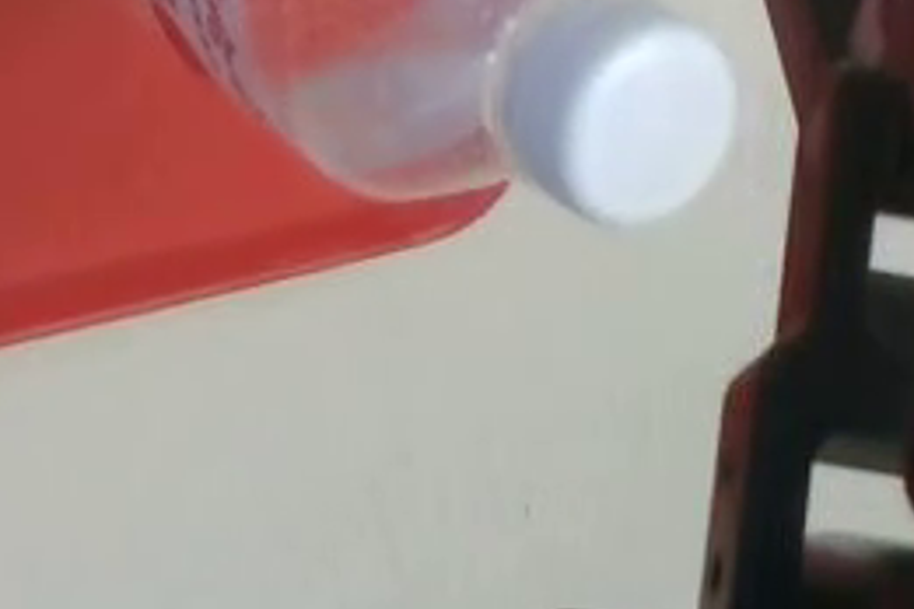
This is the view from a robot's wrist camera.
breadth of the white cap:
0.037 metres
